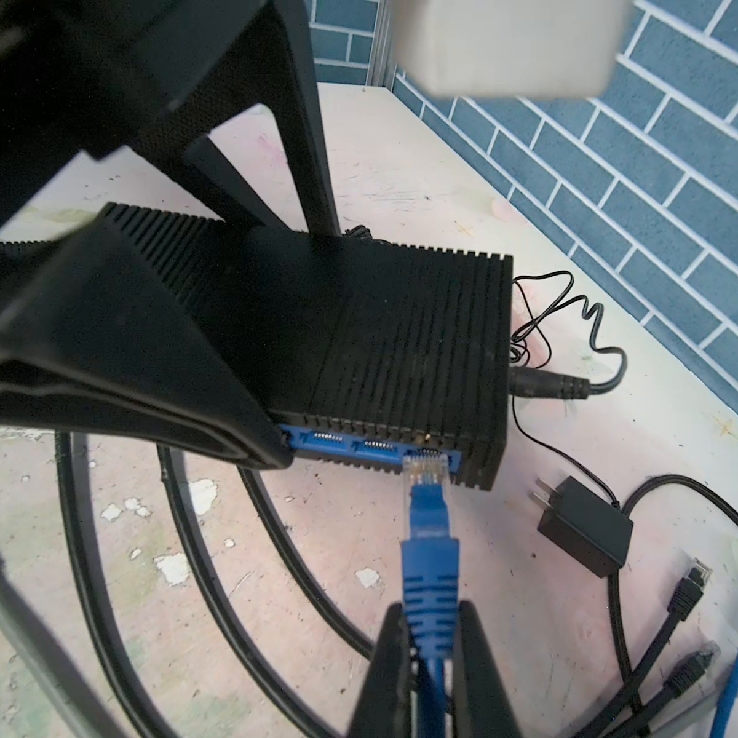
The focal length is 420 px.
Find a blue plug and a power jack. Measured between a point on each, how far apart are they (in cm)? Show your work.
Blue plug: at (426, 492), depth ≈ 10.1 cm
Power jack: at (547, 385), depth ≈ 12.6 cm
Gap in the image plane ≈ 4.4 cm
Depth gap = 12.6 - 10.1 = 2.5 cm
Total distance = √(gap in the image plane² + depth gap²) = √(4.4² + 2.5²) = 5.1 cm
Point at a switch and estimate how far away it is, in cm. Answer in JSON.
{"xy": [401, 333], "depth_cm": 11.8}
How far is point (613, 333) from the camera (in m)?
0.444
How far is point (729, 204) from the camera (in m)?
0.407
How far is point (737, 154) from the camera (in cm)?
39.0
